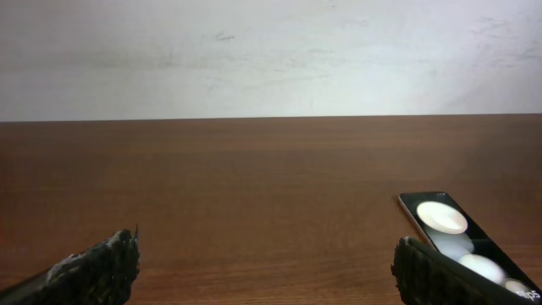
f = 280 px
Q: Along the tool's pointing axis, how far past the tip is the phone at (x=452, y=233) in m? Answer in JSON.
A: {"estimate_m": 0.178}
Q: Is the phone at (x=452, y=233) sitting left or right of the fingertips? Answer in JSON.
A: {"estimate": "right"}
